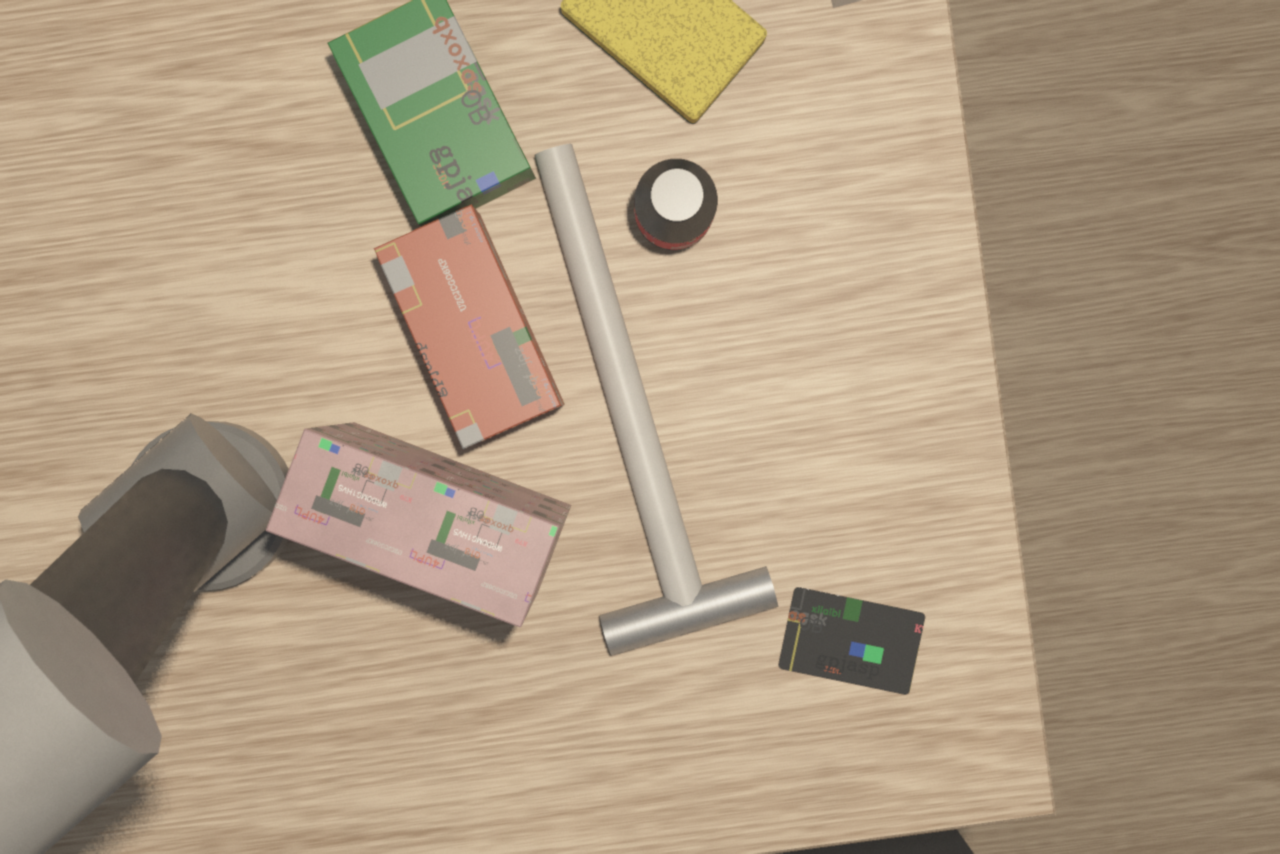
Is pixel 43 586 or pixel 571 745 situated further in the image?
pixel 571 745

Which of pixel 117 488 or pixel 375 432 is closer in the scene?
pixel 117 488

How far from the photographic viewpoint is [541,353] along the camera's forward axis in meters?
1.365

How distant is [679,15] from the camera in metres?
1.345

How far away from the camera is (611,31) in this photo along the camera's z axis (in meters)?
1.345

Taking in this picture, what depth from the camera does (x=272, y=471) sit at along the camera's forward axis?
4.418 feet

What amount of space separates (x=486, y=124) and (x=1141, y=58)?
42.67 inches

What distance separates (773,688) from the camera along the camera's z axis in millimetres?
1384

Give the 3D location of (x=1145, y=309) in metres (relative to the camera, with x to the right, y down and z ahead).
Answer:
(0.512, -0.119, 2.194)

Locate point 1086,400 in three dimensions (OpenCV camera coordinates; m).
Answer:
(0.453, -0.027, 2.196)

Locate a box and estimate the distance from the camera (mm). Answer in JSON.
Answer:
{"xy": [469, 326], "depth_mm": 1307}

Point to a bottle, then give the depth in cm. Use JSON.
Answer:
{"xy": [675, 204], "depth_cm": 125.9}

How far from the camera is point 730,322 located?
1380 millimetres

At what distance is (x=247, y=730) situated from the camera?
1385 mm

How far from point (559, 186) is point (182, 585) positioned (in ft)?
1.373

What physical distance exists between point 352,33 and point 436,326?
0.184m

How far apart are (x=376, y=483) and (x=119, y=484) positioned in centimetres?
18.0

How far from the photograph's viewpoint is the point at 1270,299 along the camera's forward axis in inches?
86.37

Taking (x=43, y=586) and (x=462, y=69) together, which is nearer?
(x=43, y=586)
